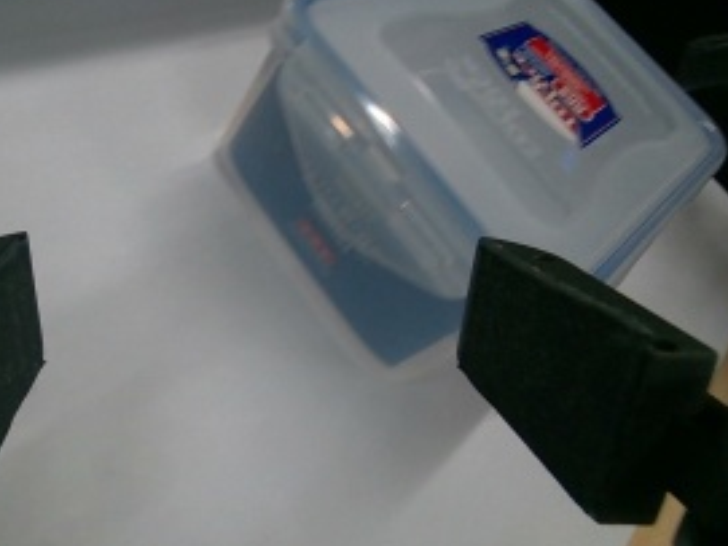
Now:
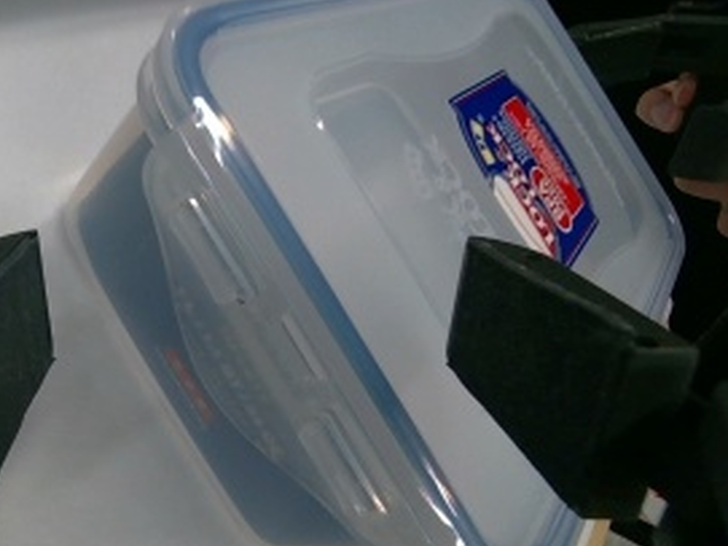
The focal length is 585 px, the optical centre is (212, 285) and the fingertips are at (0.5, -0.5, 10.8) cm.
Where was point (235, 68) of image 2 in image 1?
[328, 19]
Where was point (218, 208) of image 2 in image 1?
[326, 90]
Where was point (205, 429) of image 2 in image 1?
[330, 272]
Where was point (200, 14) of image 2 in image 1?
out of view
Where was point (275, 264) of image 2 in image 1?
[364, 114]
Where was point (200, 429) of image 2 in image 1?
[325, 274]
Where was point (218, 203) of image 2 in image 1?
[326, 87]
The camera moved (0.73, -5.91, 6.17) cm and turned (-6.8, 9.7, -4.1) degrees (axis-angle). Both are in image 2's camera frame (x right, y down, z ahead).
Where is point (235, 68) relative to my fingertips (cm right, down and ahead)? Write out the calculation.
Same point in image 1: (328, 19)
Lens distortion: small
Without the rotation = (328, 19) rotated by (6.8, -9.7, 4.1) degrees = (253, -57)
Disparity in y = -57 − 68 = -125 px
Pixels from centre = -57 − 285 = -342 px
Depth = (focal length × move down − pixels from centre × move ahead) ÷ disparity = (585 × (-5.91) − (-342) × 6.17) ÷ (-125) = (-3457.35 − (-2110.14)) ÷ (-125) = -1347.21 ÷ (-125) = 10.8 cm
Right of the camera = (x − centre x) × depth ÷ focal length = (235 − 212) × 10.8 ÷ 585 = 0.4 cm
Down from the camera = (y − centre y) × depth ÷ focal length = (68 − 285) × 10.8 ÷ 585 = -4.0 cm
From the fingertips = (right, down, depth) − fingertips = (0.4, -4.0, 10.8) − (0.5, -0.5, 10.8) = (-0.1, -3.5, 0.0) cm
Is that point where the fingertips would close? no
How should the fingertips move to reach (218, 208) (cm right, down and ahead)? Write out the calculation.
Same point in image 1: (326, 90)
Lens distortion: small
Without the rotation = (326, 90) rotated by (6.8, -9.7, 4.1) degrees = (245, 20)
Disparity in y = 20 − 208 = -188 px
Pixels from centre = 20 − 285 = -265 px
Depth = (focal length × move down − pixels from centre × move ahead) ÷ disparity = (585 × (-5.91) − (-265) × 6.17) ÷ (-188) = (-3457.35 − (-1635.05)) ÷ (-188) = -1822.3 ÷ (-188) = 9.7 cm
Right of the camera = (x − centre x) × depth ÷ focal length = (218 − 212) × 9.7 ÷ 585 = 0.1 cm
Down from the camera = (y − centre y) × depth ÷ focal length = (208 − 285) × 9.7 ÷ 585 = -1.3 cm
From the fingertips = (right, down, depth) − fingertips = (0.1, -1.3, 9.7) − (0.5, -0.5, 10.8) = (-0.4, -0.8, -1.1) cm
Is that point where the fingertips would close? maybe
